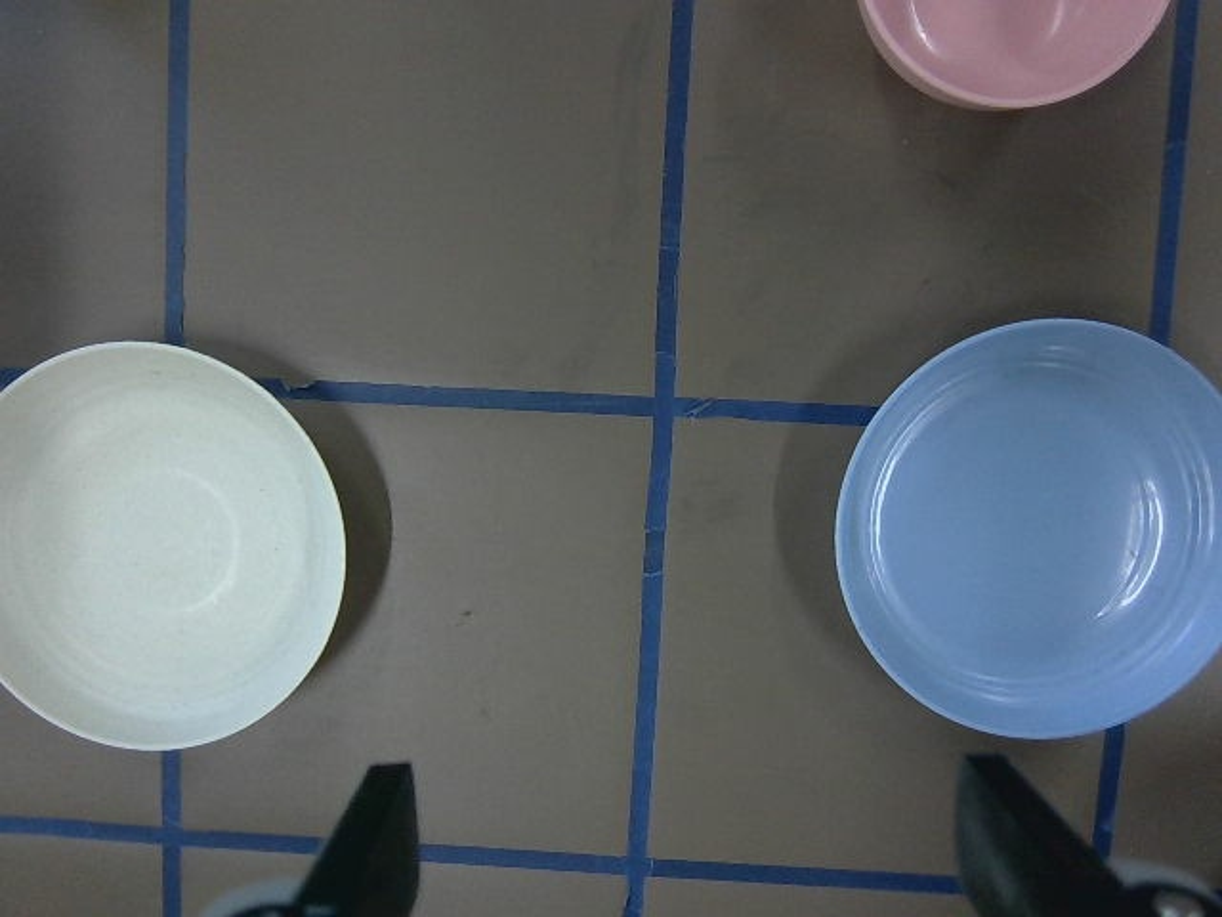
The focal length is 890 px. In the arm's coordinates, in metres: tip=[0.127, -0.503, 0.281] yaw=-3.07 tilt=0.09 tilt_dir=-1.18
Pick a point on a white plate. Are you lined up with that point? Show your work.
White plate: at (163, 545)
Spot straight below the gripper: (656, 555)
Error right in the image ≈ -0.250 m
Error up in the image ≈ 0.010 m
Image right, in the arm's axes = (cos(yaw), sin(yaw)) = (cos(-3.07), sin(-3.07)) = (-0.997, -0.072)
Image up, in the arm's axes = (-sin(yaw), cos(yaw)) = (0.072, -0.997)
Move = error right * image right + error up * image up = -0.250 * (-0.997, -0.072) + 0.010 * (0.072, -0.997) = (0.250, 0.008) m
Target = tip + move = (0.127, -0.503) + (0.250, 0.008) = (0.377, -0.495) m
Distance to move = sqrt(0.250^2 + 0.008^2) = 0.250 m
Lined up (within 0.02 m)? 0.250 >= 0.02, so no
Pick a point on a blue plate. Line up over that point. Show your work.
Blue plate: at (1032, 526)
Spot straight below the gripper: (656, 555)
Error right in the image ≈ 0.185 m
Error up in the image ≈ 0.012 m
Image right, in the arm's axes = (cos(yaw), sin(yaw)) = (cos(-3.07), sin(-3.07)) = (-0.997, -0.072)
Image up, in the arm's axes = (-sin(yaw), cos(yaw)) = (0.072, -0.997)
Move = error right * image right + error up * image up = 0.185 * (-0.997, -0.072) + 0.012 * (0.072, -0.997) = (-0.184, -0.025) m
Target = tip + move = (0.127, -0.503) + (-0.184, -0.025) = (-0.057, -0.528) m
Distance to move = sqrt((-0.184)^2 + (-0.025)^2) = 0.186 m
Already lined up (within 0.02 m)? 0.186 >= 0.02, so no
